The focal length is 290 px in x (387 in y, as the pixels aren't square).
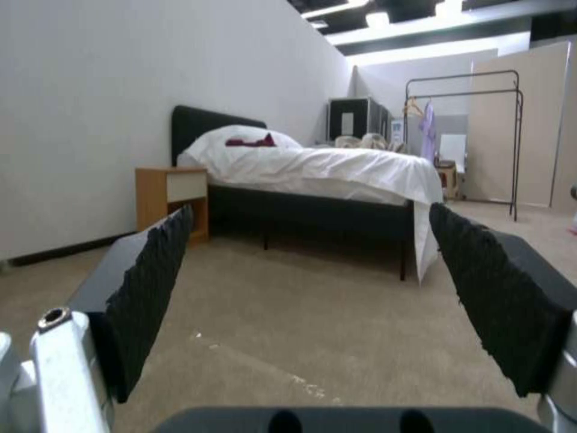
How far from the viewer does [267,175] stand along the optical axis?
2086 mm

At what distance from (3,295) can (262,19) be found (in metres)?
3.215

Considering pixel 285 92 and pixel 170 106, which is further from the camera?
pixel 285 92

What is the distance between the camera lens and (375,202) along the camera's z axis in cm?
174.5

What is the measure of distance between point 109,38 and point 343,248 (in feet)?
6.724

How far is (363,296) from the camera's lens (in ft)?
4.858

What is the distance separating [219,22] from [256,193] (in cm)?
165.6

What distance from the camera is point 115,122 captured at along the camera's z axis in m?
2.150

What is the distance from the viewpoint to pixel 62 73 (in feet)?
6.058

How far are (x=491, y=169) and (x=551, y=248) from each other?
9.845 feet

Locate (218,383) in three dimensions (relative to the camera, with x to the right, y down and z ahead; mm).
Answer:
(-219, 384, 904)

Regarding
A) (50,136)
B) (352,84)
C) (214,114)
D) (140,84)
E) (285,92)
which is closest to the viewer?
(50,136)

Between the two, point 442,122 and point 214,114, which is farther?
point 442,122

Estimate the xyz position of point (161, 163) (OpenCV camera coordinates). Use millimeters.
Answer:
(-1095, -354, 2510)

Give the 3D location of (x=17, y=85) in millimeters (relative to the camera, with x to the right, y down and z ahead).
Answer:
(-1557, -569, 1668)

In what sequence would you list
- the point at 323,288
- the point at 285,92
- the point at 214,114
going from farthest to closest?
1. the point at 285,92
2. the point at 214,114
3. the point at 323,288

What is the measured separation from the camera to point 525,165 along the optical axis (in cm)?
471.9

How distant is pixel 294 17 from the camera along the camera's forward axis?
165.48 inches

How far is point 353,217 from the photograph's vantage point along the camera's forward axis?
1.830 metres

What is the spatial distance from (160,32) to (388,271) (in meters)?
2.278

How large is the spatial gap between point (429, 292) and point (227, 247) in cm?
138.1

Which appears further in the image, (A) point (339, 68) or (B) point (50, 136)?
(A) point (339, 68)

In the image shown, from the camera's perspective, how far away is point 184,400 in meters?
0.834
